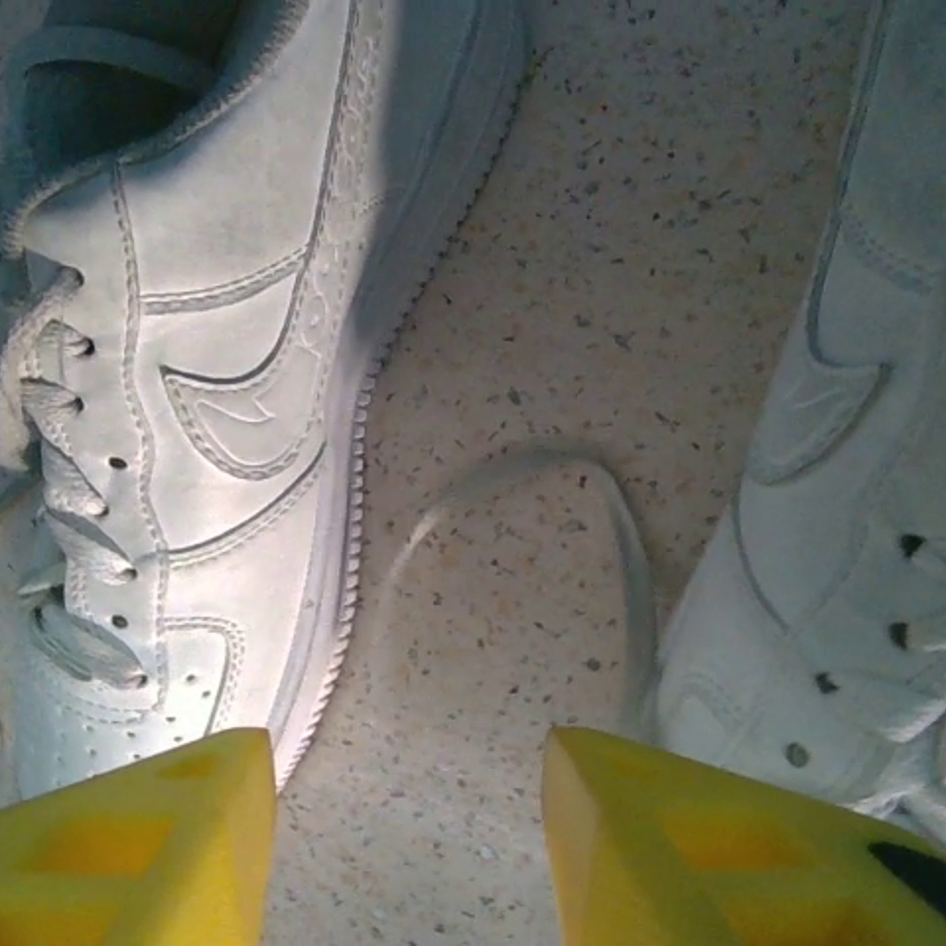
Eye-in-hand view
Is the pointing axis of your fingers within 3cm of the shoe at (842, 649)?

No

